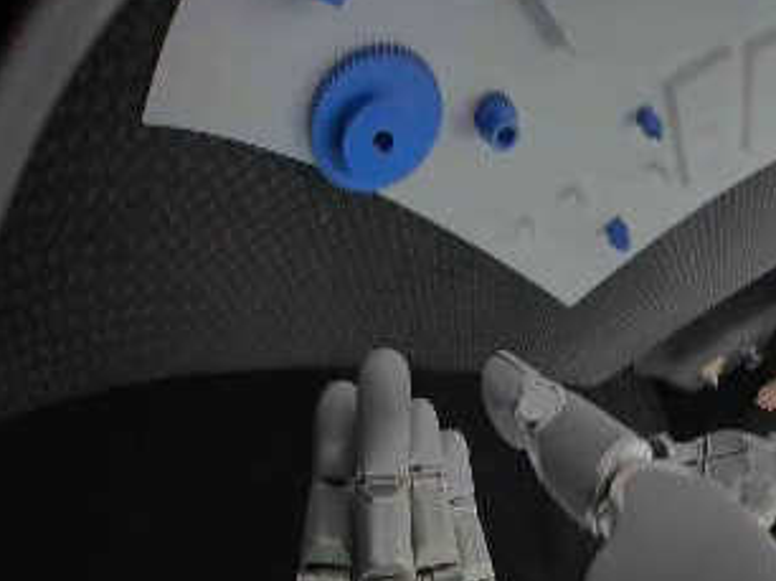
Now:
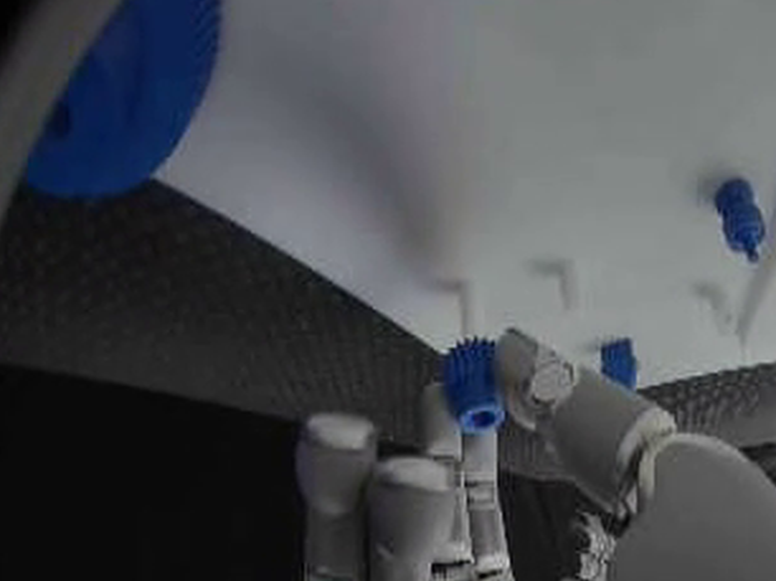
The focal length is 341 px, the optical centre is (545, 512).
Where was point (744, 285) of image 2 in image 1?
[671, 153]
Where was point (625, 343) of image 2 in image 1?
[617, 220]
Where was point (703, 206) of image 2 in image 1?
[631, 126]
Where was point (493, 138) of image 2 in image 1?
[533, 141]
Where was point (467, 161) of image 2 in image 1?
[524, 154]
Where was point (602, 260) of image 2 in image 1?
[591, 175]
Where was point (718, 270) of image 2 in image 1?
[652, 152]
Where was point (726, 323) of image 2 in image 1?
[673, 180]
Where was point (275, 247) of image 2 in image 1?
[428, 224]
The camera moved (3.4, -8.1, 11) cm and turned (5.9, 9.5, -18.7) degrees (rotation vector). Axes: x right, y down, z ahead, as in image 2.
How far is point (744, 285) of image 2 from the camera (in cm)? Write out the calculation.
In image 1: (671, 153)
Lens distortion: too large to triangulate
Depth ~ 13.3 cm
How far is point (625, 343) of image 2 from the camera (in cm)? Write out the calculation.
In image 1: (617, 220)
Lens distortion: too large to triangulate
Depth ~ 17.9 cm
